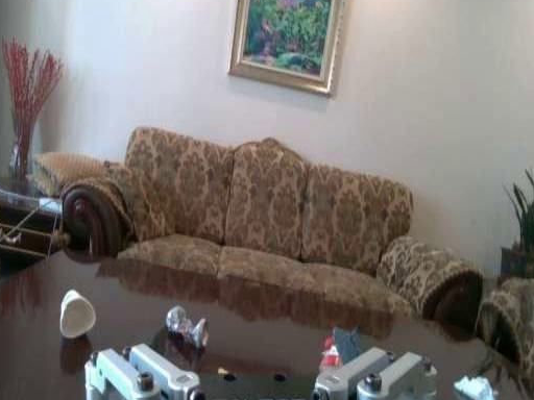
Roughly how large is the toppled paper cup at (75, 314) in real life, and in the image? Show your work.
Actual span: about 7.5 cm
Endpoints: (61, 314), (95, 314)
Apparent span = 95 - 61 = 34 px
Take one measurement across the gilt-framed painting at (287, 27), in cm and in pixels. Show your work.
Actual span: about 78.9 cm
Endpoints: (236, 21), (340, 34)
Apparent span = sqrt((340 - 236)^2 + (34 - 21)^2) = 105 px
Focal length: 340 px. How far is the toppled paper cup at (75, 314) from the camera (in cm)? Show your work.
Depth = focal length * actual span / apparent span = 340 * 7.5 / 34 = 75.0 cm
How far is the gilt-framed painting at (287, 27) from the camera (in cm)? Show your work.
Depth = focal length * actual span / apparent span = 340 * 78.9 / 105 = 255.5 cm
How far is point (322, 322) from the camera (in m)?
1.19
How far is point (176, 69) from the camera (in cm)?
262.9
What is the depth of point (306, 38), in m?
2.59
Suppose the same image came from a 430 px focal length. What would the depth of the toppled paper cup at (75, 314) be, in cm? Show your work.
Depth = focal length * actual span / apparent span = 430 * 7.5 / 34 = 94.9 cm
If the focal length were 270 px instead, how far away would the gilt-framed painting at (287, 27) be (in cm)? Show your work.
Depth = focal length * actual span / apparent span = 270 * 78.9 / 105 = 202.9 cm
